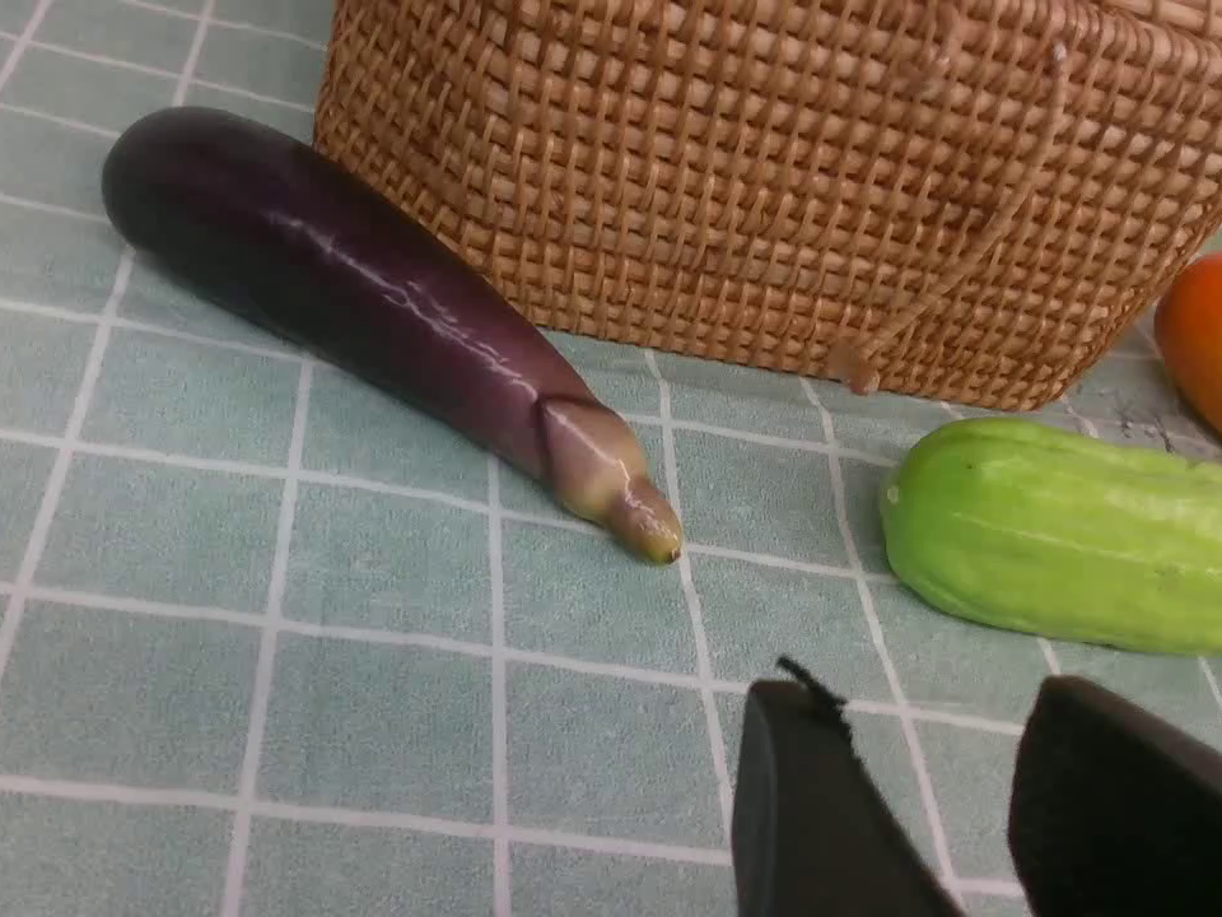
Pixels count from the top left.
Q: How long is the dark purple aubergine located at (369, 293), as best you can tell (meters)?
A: 0.150 meters
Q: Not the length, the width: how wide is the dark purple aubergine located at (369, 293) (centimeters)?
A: 3.8 centimeters
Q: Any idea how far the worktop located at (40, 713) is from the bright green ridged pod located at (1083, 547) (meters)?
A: 0.228 meters
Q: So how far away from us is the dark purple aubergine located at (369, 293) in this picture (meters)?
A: 0.267 meters
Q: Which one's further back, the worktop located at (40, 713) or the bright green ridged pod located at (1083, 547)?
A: The bright green ridged pod
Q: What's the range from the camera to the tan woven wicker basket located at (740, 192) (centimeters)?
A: 28.6 centimeters
